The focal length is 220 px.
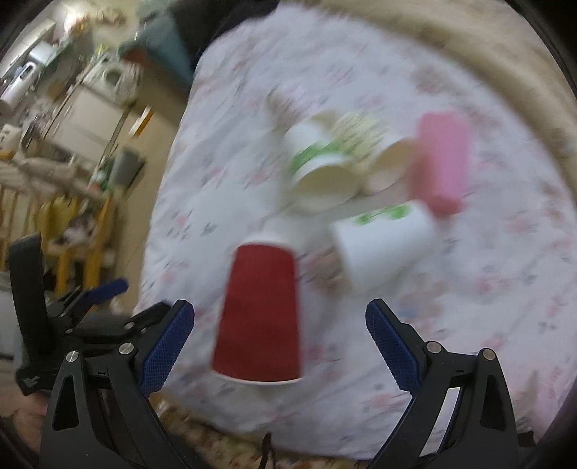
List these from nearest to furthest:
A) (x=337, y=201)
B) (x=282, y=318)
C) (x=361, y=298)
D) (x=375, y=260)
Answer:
(x=375, y=260)
(x=282, y=318)
(x=361, y=298)
(x=337, y=201)

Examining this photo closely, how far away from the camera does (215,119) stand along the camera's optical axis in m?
0.316

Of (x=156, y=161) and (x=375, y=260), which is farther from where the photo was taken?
(x=156, y=161)

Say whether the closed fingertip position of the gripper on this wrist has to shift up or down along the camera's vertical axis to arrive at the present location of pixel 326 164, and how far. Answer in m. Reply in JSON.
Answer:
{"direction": "up", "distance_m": 0.099}

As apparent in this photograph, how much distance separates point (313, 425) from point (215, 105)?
48.6 centimetres

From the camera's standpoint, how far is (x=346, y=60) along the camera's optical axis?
278 millimetres

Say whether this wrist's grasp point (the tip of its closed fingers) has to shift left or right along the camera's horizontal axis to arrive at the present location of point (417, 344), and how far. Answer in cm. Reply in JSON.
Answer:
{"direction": "right", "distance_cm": 5.3}

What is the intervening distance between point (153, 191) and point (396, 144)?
1.323 m

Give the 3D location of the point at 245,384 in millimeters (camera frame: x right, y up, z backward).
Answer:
(-38, -161, -208)

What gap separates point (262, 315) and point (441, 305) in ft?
0.565

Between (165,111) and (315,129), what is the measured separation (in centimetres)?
85.6

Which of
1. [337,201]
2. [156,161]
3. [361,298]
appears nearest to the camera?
[361,298]

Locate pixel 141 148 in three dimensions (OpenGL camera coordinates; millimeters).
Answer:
(-1066, 714, -1375)

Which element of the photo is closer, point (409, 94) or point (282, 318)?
point (282, 318)

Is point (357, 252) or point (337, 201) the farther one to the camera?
point (337, 201)

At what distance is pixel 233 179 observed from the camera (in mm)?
292

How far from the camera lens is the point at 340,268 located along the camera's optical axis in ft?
0.718

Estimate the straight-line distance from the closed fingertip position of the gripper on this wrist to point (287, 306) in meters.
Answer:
0.054

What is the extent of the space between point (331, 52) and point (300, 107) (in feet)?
0.740

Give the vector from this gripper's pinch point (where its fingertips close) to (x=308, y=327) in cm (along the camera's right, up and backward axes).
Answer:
(2.8, -5.2, -8.4)

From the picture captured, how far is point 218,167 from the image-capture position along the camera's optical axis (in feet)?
1.006

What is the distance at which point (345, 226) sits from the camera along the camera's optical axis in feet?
0.550

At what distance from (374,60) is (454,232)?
310mm

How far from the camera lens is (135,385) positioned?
48 millimetres

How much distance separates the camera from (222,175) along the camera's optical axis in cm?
30.0

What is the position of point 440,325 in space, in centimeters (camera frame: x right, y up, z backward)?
(15.5, -8.3, -16.1)

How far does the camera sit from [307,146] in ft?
0.632
